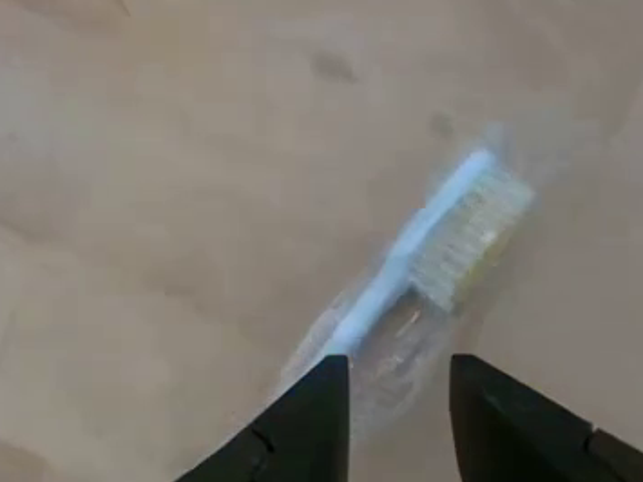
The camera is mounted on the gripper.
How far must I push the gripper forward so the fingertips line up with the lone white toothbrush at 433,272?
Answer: 0.025 m.
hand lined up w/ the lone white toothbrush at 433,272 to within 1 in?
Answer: Yep.
